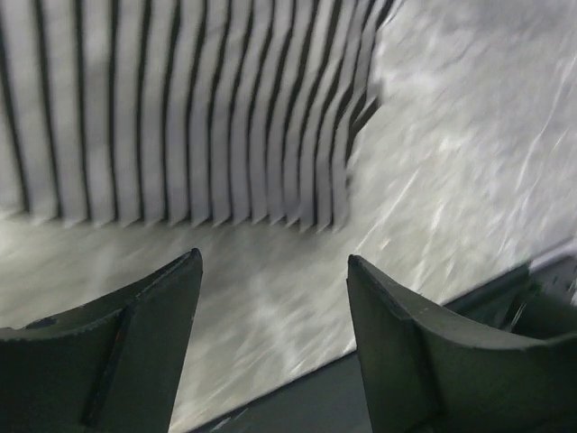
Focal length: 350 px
- What's the camera's distance to the surface at (265, 381)? Reply in plain English.
- 21.6 cm or so.
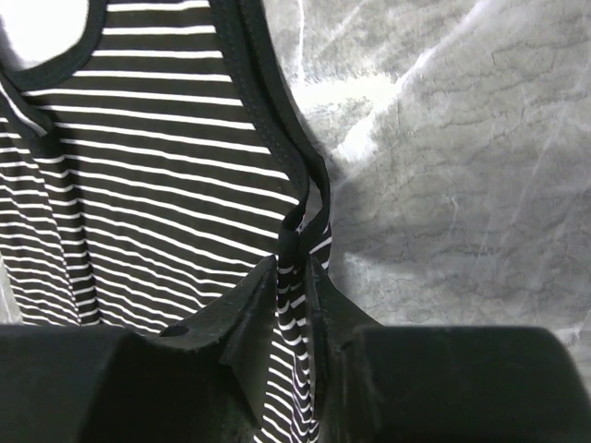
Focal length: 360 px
- What's the camera's distance to the surface at (361, 45)? Reply in plain English.
- 13.0 cm or so.
